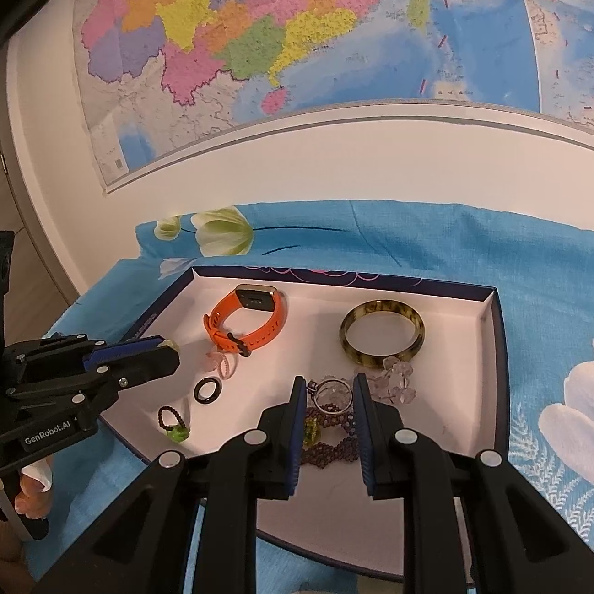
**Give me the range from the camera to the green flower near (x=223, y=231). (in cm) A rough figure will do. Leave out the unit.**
37

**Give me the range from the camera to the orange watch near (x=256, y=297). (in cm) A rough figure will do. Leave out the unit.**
24

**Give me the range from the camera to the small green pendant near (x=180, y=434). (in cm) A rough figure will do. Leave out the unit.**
16

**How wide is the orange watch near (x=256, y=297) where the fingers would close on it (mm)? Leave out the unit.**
66

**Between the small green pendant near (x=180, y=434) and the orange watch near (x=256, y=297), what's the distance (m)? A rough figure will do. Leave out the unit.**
0.13

